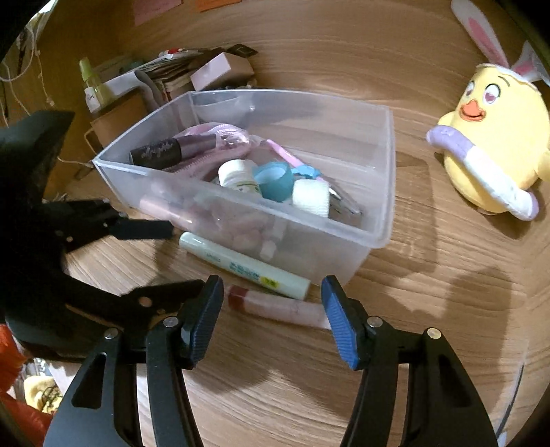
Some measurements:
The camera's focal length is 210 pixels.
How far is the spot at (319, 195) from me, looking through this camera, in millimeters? 140 mm from the camera.
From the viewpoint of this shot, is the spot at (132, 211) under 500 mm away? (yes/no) Yes.
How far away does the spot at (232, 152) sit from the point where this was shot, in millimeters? That's 199 mm.
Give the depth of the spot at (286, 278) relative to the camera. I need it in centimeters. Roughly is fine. 13 cm.
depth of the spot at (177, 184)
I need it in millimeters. It's about 114 mm away.
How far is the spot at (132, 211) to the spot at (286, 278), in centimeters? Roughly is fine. Estimated: 20 cm.
